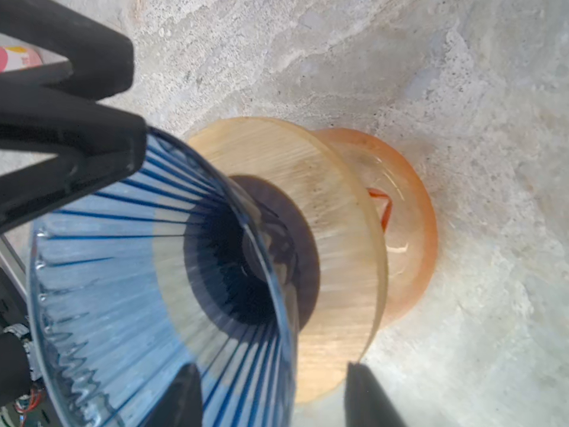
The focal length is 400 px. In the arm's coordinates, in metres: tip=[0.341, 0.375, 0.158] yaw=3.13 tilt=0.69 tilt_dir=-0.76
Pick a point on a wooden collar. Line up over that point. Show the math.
Wooden collar: pixel (341, 258)
Where the gripper would land: (334, 319)
Error right in the image ≈ 0.003 m
Error up in the image ≈ 0.020 m
Image right, in the arm's axes = (cos(yaw), sin(yaw)) = (cos(3.13), sin(3.13)) = (-1.000, 0.012)
Image up, in the arm's axes = (-sin(yaw), cos(yaw)) = (-0.012, -1.000)
Move = error right × image right + error up × image up = 0.003 × (-1.000, 0.012) + 0.020 × (-0.012, -1.000) = (-0.003, -0.020) m
New position = tip + move = (0.341, 0.375) + (-0.003, -0.020) = (0.338, 0.355) m
Length of the move = √((-0.003)² + (-0.020)²) = 0.02022 m
Lined up before the move (within 0.02 m)? 0.02022 ≥ 0.02, so no
